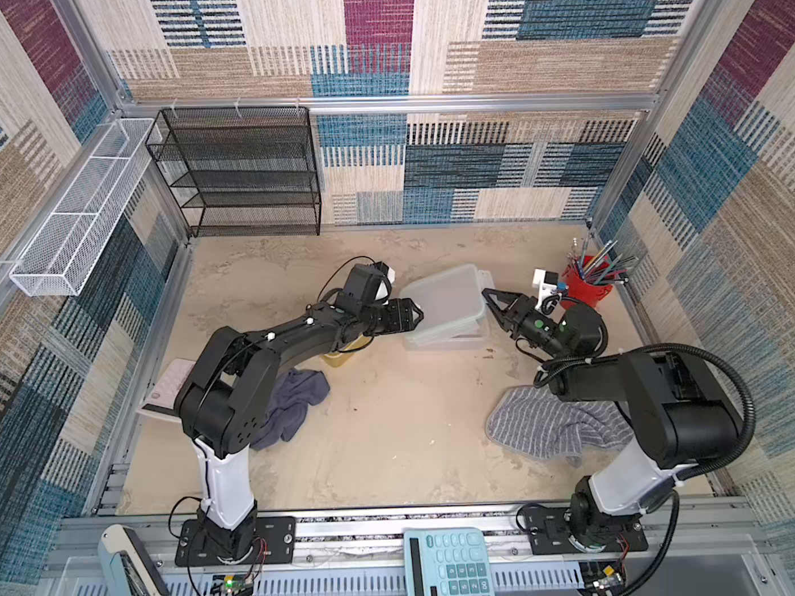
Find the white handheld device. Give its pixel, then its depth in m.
(126, 570), 0.701 m
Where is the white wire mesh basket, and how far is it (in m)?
(64, 247), 0.734 m
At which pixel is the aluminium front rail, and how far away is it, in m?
(546, 536), 0.745 m
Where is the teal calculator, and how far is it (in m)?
(436, 561), 0.710 m
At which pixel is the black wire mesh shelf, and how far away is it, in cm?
(229, 169), 111.1 cm
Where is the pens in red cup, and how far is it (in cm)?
(598, 267), 100.1 cm
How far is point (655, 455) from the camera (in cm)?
49.2
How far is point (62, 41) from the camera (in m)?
0.798
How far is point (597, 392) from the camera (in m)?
0.649
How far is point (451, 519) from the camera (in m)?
0.784
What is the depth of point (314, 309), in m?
0.708
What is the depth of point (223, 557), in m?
0.682
